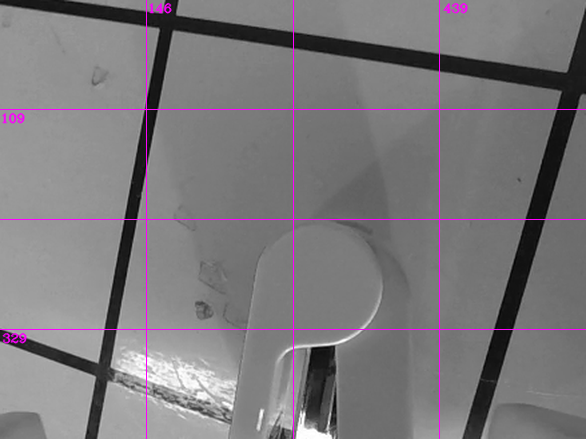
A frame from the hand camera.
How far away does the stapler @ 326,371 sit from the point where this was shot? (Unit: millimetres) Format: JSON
{"value_mm": 119}
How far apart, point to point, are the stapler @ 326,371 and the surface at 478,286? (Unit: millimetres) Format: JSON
{"value_mm": 41}
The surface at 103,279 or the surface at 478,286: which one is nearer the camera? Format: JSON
{"value": "surface at 478,286"}
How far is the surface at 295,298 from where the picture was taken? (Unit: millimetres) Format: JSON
{"value_mm": 112}
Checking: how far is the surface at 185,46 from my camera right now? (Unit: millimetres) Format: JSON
{"value_mm": 140}
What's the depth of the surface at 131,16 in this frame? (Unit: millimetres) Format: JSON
{"value_mm": 143}
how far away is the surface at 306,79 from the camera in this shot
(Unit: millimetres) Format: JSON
{"value_mm": 134}
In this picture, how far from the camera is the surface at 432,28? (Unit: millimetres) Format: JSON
{"value_mm": 127}
